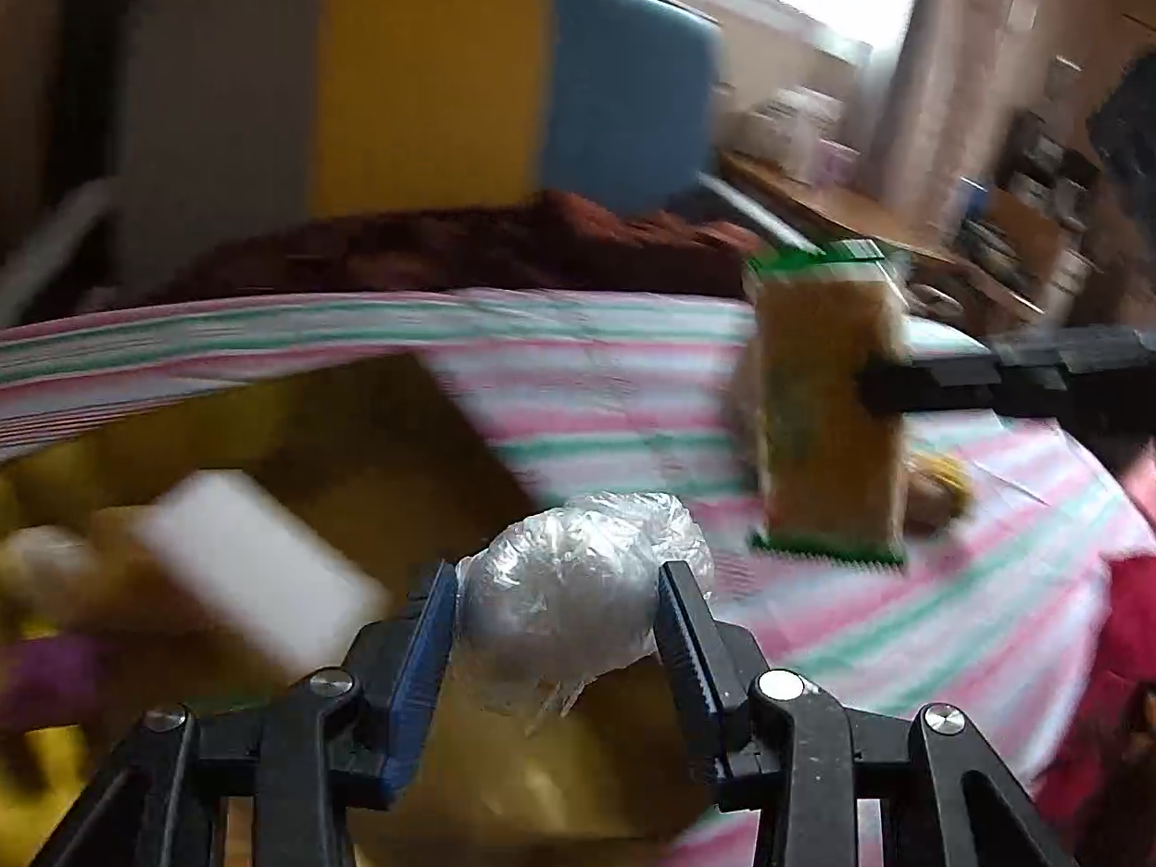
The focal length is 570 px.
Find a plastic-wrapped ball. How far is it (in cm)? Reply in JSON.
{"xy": [579, 593], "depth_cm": 10.9}
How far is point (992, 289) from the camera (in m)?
1.376
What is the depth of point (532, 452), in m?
0.350
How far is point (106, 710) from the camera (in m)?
0.171
